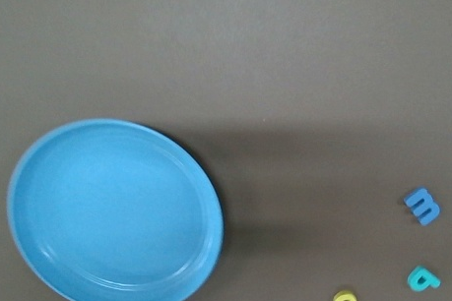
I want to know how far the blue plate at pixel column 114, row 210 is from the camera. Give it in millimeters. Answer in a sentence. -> The blue plate at pixel column 114, row 210 has a depth from the camera of 374 millimeters.
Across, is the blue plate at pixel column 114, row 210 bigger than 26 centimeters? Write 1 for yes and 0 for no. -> 0
